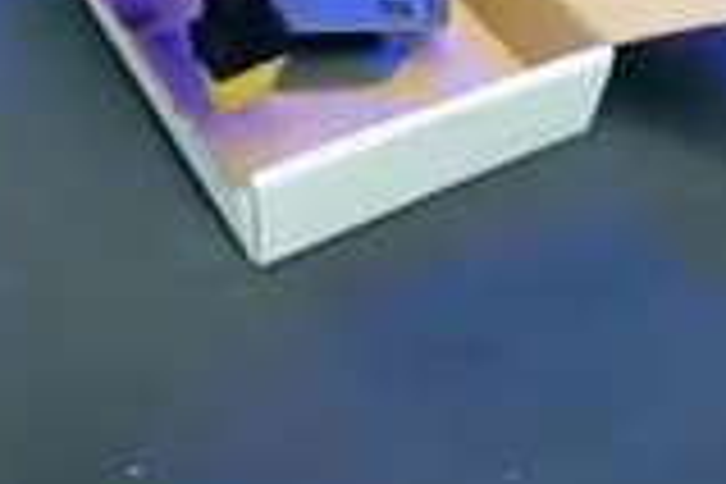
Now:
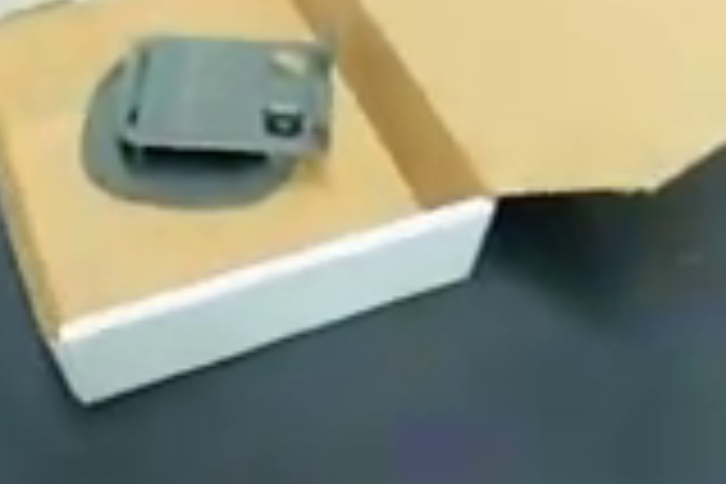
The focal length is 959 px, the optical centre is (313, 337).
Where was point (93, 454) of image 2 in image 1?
[99, 410]
